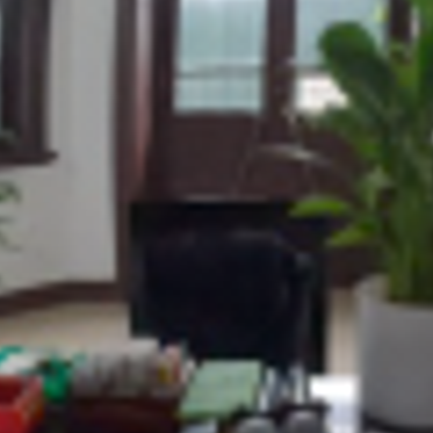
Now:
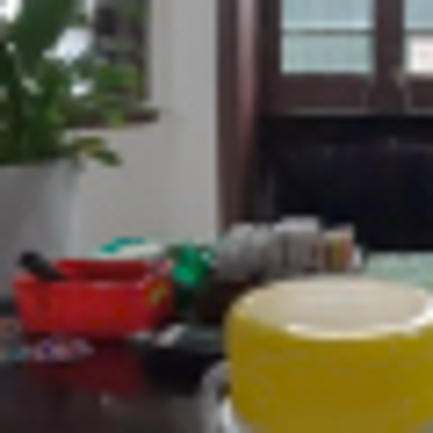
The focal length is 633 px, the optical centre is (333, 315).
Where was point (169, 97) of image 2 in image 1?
[67, 139]
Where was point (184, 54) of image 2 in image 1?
[82, 94]
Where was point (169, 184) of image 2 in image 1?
[68, 221]
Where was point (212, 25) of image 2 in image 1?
[109, 66]
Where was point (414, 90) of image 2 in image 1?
[303, 125]
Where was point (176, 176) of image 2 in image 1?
[74, 214]
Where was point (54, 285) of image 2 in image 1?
out of view
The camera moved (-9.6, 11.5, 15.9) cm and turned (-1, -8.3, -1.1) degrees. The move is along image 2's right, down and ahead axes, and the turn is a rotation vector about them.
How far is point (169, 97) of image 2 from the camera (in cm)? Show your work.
In image 1: (67, 139)
Lens distortion: too large to triangulate
Estimated depth ≈ 330.0 cm
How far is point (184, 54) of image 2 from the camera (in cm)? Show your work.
In image 1: (82, 94)
Lens distortion: too large to triangulate
Estimated depth ≈ 322.1 cm
